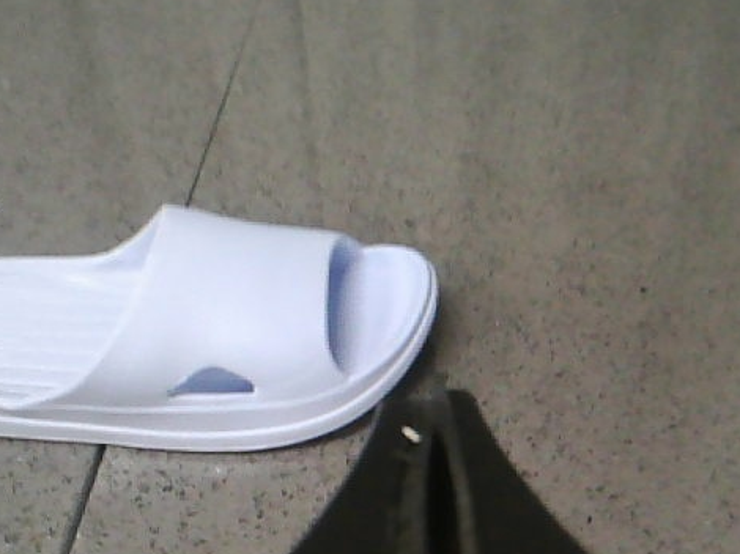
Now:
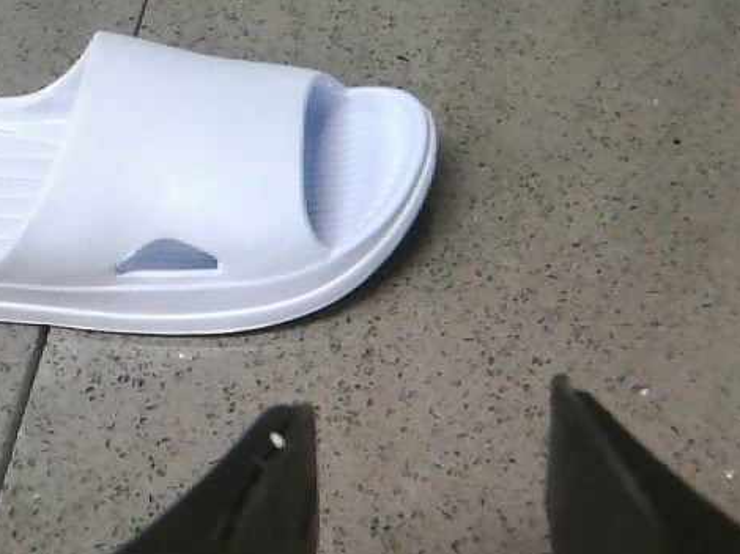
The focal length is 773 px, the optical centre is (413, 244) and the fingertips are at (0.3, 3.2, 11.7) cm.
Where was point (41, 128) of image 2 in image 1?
[110, 281]
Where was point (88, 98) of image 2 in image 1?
[158, 257]
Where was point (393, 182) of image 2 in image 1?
[401, 322]
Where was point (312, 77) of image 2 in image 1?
[336, 238]
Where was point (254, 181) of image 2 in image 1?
[287, 320]
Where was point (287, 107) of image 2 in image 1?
[314, 262]
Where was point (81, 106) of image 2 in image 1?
[151, 263]
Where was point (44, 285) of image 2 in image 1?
[107, 407]
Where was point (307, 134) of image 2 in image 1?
[331, 283]
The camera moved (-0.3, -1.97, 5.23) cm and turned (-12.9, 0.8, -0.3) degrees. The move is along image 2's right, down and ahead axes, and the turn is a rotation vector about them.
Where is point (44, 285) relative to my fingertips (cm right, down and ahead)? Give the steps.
Match in image 1: (107, 407)
Lens distortion: small
Without the rotation = (107, 407) rotated by (12.9, -0.8, 0.3) degrees = (101, 229)
Parallax in x = 101 − 44 = 57 px
Pixels from centre = 101 − 413 = -312 px
Depth = (focal length × move right − pixels from centre × move ahead) ÷ parallax = (773 × (-0.3) − (-312) × 5.23) ÷ 57 = (-231.9 − (-1631.76)) ÷ 57 = 1399.86 ÷ 57 = 24.6 cm
Right of the camera = (x − centre x) × depth ÷ focal length = (44 − 413) × 24.6 ÷ 773 = -11.7 cm
Down from the camera = (y − centre y) × depth ÷ focal length = (285 − 244) × 24.6 ÷ 773 = 1.3 cm
From the fingertips = (right, down, depth) − fingertips = (-11.7, 1.3, 24.6) − (0.3, 3.2, 11.7) = (-12.0, -1.9, 12.9) cm
Is that point where the fingertips would close? no
